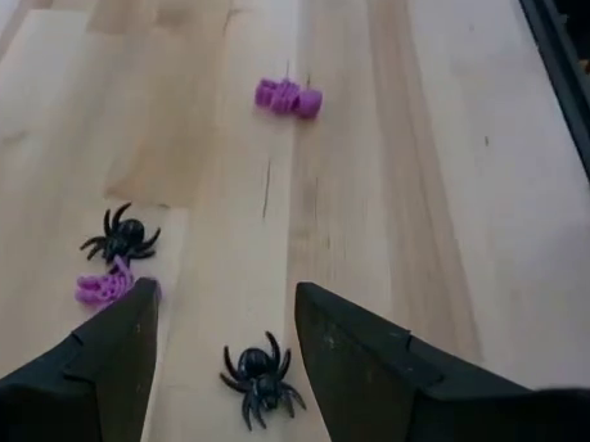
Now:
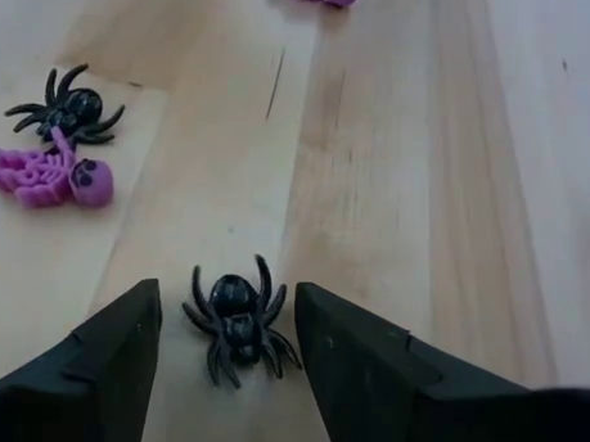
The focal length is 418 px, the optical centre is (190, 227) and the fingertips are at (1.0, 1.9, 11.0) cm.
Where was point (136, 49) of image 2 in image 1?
[160, 177]
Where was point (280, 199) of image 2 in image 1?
[280, 285]
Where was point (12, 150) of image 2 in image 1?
[90, 276]
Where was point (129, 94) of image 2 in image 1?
[160, 214]
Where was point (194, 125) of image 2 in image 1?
[211, 233]
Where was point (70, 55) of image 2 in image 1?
[112, 189]
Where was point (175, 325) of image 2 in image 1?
[217, 389]
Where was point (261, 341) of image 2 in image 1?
[277, 393]
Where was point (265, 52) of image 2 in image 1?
[256, 162]
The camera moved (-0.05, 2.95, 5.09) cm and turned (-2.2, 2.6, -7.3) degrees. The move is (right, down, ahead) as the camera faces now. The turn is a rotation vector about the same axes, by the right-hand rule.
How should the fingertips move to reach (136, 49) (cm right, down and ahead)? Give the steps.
In image 1: (160, 177)
Lens distortion: small
Corrected for the turn = (160, 177) rotated by (2.2, -2.6, 7.3) degrees = (148, 156)
Parallax in y = 156 - 49 = 107 px
Pixels from centre = 156 - 227 = -71 px
Depth = (focal length · move down - pixels from centre · move ahead) / parallax = (418 · 2.95 - (-71) · 5.09) / 107 = (1233.1 - (-361.39)) / 107 = 1594.49 / 107 = 14.9 cm
Right of the camera = (x - centre x) · depth / focal length = (136 - 190) · 14.9 / 418 = -1.9 cm
Down from the camera = (y - centre y) · depth / focal length = (49 - 227) · 14.9 / 418 = -6.3 cm
Offset = (right, down, depth) - fingertips = (-1.9, -6.3, 14.9) - (1.0, 1.9, 11.0) = (-2.9, -8.2, 3.9) cm
Would the fingertips close on that exact spot? no
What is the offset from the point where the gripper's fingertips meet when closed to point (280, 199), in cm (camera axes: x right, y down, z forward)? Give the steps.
In image 1: (280, 285)
Lens distortion: small
Corrected for the turn = (280, 285) rotated by (2.2, -2.6, 7.3) degrees = (253, 278)
Parallax in y = 278 - 199 = 79 px
Pixels from centre = 278 - 227 = 51 px
Depth = (focal length · move down - pixels from centre · move ahead) / parallax = (418 · 2.95 - 51 · 5.09) / 79 = (1233.1 - 259.59) / 79 = 973.51 / 79 = 12.3 cm
Right of the camera = (x - centre x) · depth / focal length = (280 - 190) · 12.3 / 418 = 2.6 cm
Down from the camera = (y - centre y) · depth / focal length = (199 - 227) · 12.3 / 418 = -0.8 cm
Offset = (right, down, depth) - fingertips = (2.6, -0.8, 12.3) - (1.0, 1.9, 11.0) = (1.6, -2.7, 1.3) cm
Would the fingertips close on that exact spot? no
